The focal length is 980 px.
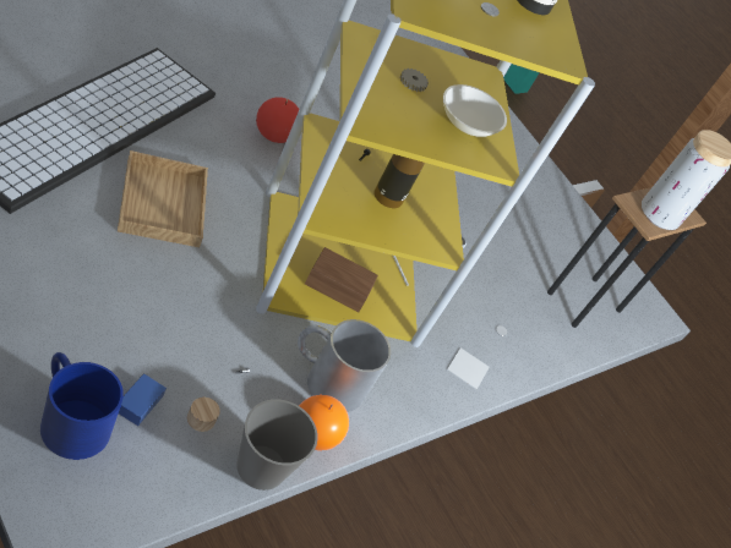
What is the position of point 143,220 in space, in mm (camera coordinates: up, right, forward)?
(76, -317, 1417)

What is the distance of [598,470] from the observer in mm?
2589

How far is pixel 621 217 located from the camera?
2.72 m

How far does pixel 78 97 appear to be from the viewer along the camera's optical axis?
4.954ft

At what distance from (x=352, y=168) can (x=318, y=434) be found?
1.257 feet

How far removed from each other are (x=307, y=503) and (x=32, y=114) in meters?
1.14

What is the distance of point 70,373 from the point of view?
3.759 ft

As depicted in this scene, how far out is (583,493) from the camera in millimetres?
2521

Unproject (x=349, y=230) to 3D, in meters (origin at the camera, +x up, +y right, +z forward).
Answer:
(0.058, -0.021, 1.299)

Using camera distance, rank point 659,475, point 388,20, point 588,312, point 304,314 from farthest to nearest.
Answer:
point 659,475
point 588,312
point 304,314
point 388,20

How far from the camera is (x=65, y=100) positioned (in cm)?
149.5

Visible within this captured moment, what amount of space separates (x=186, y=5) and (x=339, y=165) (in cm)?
59.7

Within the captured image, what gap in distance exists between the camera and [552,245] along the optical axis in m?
1.72

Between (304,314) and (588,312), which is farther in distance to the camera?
(588,312)

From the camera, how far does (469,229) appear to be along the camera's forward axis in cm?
166.5

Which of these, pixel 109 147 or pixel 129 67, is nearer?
pixel 109 147

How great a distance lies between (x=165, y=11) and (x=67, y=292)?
0.67 metres
